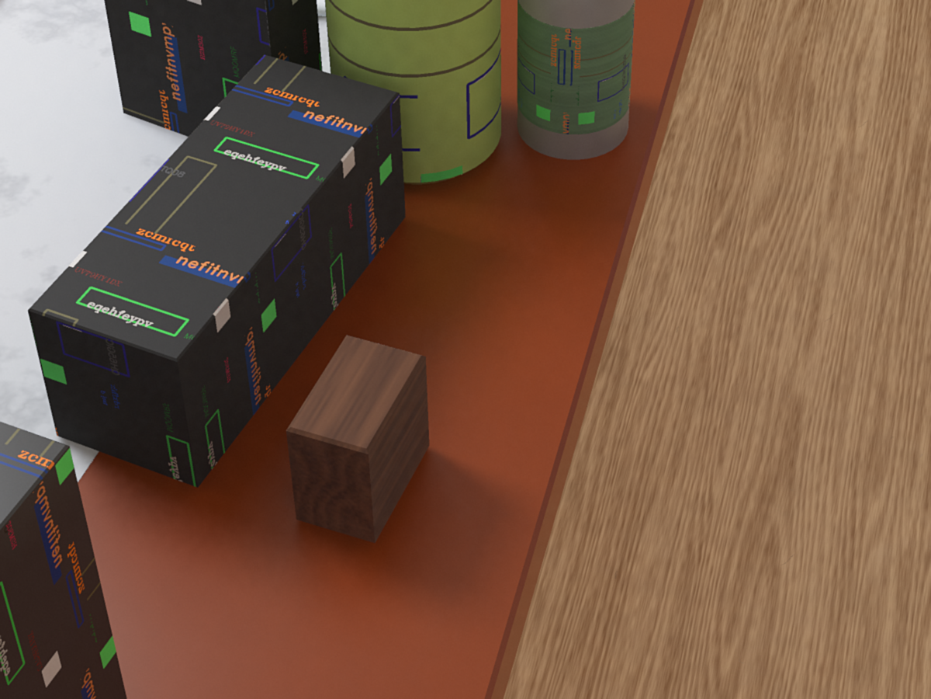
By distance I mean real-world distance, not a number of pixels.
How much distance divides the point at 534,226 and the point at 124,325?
0.223 meters

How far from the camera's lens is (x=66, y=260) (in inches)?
34.90

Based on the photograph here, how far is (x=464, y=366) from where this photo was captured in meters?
0.834

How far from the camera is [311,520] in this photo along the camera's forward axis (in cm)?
77.0

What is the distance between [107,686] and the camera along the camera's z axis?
0.674 meters

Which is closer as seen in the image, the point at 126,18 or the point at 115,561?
the point at 115,561

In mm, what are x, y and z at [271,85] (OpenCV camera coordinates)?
(-84, -115, 858)

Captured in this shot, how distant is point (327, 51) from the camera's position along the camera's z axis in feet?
3.272

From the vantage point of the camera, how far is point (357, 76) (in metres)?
0.882

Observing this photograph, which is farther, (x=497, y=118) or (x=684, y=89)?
(x=684, y=89)

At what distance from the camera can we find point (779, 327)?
201.6 centimetres

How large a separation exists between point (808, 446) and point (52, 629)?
1352 millimetres

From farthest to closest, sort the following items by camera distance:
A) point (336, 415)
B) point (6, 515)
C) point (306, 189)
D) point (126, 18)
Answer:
1. point (126, 18)
2. point (306, 189)
3. point (336, 415)
4. point (6, 515)

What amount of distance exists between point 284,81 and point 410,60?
5.6cm

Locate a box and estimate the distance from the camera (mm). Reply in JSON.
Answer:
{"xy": [221, 269], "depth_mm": 773}

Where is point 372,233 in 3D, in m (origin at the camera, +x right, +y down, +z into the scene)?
(-0.041, -0.051, 0.872)

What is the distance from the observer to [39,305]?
759 mm

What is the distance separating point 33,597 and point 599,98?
0.407 meters
